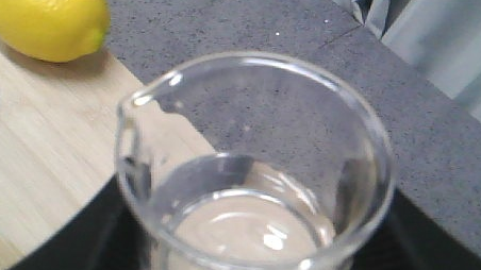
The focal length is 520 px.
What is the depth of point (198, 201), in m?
0.148
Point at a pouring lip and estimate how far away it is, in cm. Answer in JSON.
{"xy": [349, 240], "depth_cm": 8.7}
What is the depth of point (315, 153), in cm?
13.1
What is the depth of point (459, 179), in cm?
48.5
